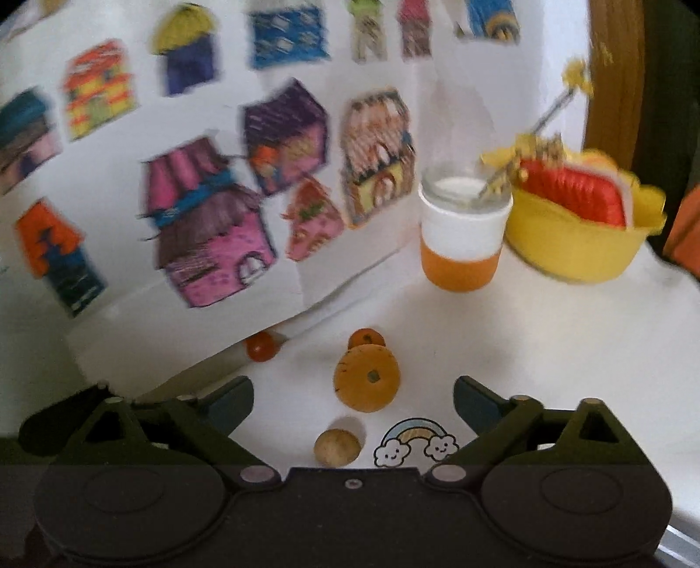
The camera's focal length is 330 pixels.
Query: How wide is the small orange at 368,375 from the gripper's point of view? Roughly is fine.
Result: 0.04 m.
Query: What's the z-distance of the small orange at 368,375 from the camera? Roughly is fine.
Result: 0.21 m.
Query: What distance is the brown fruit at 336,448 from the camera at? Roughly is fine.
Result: 0.19 m.
